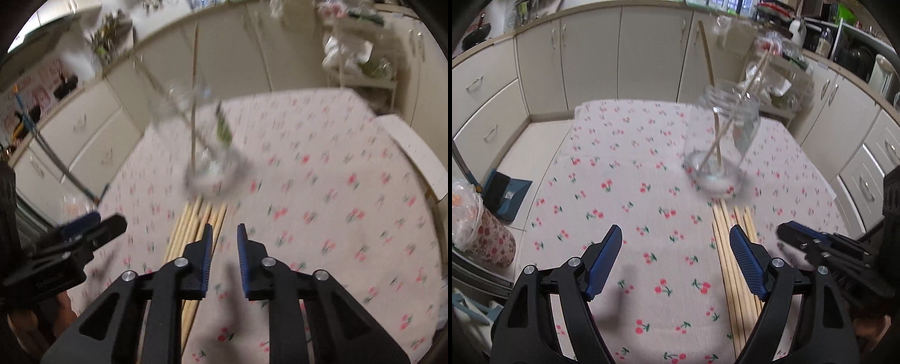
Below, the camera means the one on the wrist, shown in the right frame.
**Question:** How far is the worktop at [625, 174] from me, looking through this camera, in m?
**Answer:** 0.212 metres

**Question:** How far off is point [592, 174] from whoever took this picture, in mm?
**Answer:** 202 millimetres

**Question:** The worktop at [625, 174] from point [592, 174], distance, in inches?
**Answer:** 1.7 inches

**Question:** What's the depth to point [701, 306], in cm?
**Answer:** 12.4 centimetres

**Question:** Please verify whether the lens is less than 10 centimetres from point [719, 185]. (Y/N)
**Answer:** N

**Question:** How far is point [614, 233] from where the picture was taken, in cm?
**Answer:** 10.4 centimetres

